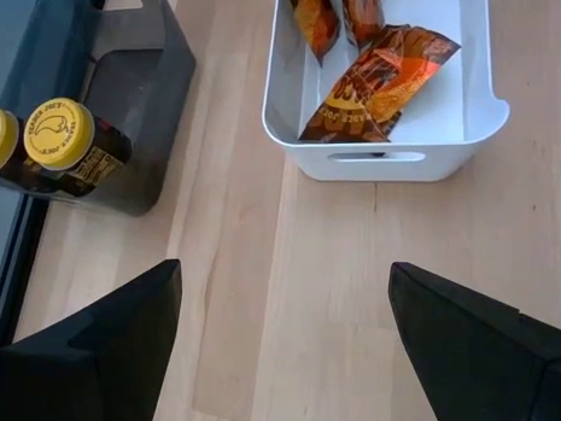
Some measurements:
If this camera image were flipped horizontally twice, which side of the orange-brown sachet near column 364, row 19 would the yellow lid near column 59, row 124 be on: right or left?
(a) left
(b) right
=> (a)
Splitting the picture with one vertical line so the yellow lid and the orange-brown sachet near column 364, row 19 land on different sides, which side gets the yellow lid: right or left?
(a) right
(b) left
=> (b)
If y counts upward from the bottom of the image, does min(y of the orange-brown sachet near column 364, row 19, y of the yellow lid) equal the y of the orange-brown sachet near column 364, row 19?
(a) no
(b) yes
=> (a)
